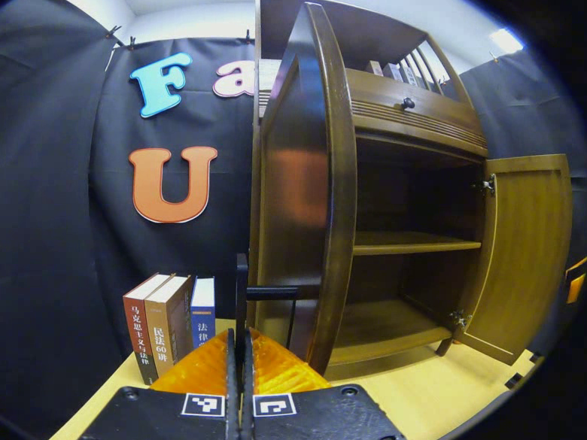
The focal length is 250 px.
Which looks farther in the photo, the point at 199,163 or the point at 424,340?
the point at 199,163

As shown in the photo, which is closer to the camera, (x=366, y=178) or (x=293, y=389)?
(x=293, y=389)

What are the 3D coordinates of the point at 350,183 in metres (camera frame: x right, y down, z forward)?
(0.031, -0.022, 0.125)

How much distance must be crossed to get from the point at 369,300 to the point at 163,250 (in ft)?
2.395

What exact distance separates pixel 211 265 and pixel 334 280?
722 millimetres

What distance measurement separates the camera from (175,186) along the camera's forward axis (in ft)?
2.367

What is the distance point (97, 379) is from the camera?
1.504 feet

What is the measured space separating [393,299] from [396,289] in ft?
0.167

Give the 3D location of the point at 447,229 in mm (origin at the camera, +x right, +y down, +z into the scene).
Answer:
(448, 28, 592)

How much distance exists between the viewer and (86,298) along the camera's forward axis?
0.515 m

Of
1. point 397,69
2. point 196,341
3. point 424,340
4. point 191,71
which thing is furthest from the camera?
point 191,71

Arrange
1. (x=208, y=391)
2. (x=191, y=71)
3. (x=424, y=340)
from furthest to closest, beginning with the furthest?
(x=191, y=71) → (x=424, y=340) → (x=208, y=391)

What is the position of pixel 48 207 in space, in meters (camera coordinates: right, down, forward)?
(-0.664, -0.048, 0.404)

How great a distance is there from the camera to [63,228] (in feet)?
1.508

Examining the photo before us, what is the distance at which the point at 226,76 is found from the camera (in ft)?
2.445

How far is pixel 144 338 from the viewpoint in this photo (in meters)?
0.311

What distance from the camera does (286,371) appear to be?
0.089 m

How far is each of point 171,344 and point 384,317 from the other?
0.571 meters

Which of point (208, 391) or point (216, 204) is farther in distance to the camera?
point (216, 204)

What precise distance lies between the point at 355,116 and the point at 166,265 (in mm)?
745

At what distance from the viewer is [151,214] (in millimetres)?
694

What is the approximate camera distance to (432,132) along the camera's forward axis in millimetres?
393

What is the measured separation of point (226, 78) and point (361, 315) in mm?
1035
